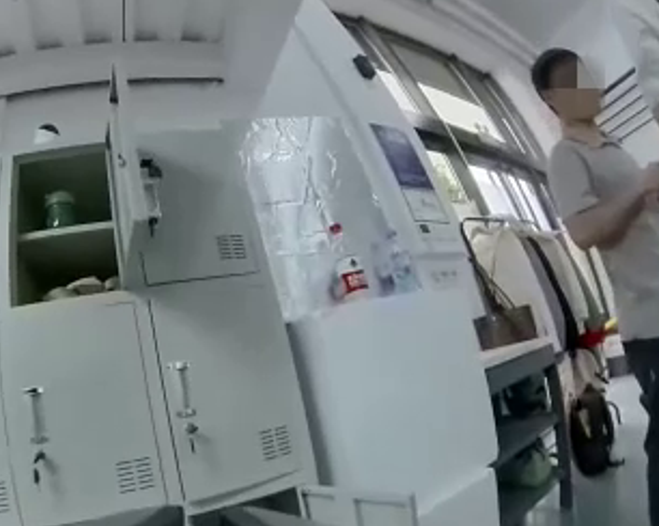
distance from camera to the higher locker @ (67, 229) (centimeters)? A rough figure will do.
roughly 60 centimeters
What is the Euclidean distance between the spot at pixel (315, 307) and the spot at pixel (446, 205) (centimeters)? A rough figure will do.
roughly 152 centimeters
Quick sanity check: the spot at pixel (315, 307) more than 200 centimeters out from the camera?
nope
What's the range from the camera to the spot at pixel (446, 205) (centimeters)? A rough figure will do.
roughly 211 centimeters
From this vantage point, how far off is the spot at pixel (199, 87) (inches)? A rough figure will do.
roughly 63 inches
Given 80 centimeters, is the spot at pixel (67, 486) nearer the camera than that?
yep
